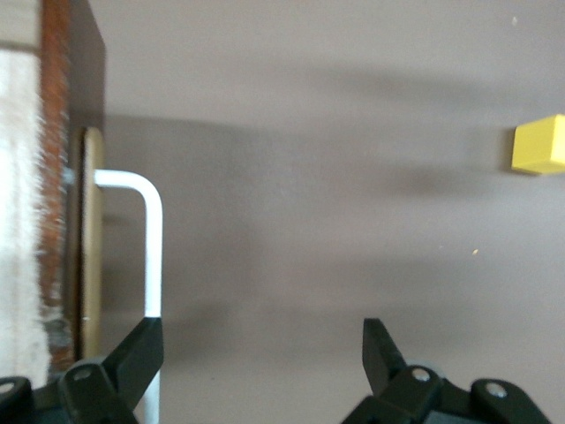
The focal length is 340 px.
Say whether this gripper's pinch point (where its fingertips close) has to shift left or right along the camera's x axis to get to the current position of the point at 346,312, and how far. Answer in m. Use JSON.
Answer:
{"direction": "right", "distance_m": 0.072}

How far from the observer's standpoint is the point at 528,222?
396 millimetres

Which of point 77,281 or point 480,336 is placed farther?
point 480,336

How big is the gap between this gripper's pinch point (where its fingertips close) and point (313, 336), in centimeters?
18.3

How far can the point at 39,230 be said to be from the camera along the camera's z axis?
12.1 cm

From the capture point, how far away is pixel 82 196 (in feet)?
0.459

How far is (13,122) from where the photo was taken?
0.390 ft

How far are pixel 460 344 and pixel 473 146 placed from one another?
0.221m

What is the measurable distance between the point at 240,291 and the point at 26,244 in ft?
0.705

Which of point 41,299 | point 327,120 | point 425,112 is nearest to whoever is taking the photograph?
point 41,299

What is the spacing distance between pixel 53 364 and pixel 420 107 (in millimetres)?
379

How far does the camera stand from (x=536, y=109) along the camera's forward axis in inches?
15.92

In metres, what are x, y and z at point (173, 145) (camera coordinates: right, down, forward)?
(-0.102, -0.064, 0.312)

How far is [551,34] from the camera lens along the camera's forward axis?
41.4 centimetres

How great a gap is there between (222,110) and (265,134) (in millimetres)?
46

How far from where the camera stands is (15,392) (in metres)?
0.098

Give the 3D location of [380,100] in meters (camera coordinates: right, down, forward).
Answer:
(0.100, -0.122, 0.359)

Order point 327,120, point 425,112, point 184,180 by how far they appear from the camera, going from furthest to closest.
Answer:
point 425,112
point 327,120
point 184,180

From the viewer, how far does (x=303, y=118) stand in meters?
0.340

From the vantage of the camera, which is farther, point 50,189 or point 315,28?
point 315,28

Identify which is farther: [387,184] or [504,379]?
[504,379]

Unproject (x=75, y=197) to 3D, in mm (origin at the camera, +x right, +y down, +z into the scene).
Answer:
(-83, -7, 134)

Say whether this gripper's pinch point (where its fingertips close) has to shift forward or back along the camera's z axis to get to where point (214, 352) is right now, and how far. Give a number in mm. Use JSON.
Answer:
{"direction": "forward", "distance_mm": 150}

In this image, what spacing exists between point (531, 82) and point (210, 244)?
41.7 centimetres

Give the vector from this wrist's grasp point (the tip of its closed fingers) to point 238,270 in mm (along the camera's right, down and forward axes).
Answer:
(-33, -11, 157)

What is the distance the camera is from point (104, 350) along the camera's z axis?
0.961ft

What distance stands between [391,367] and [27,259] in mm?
134
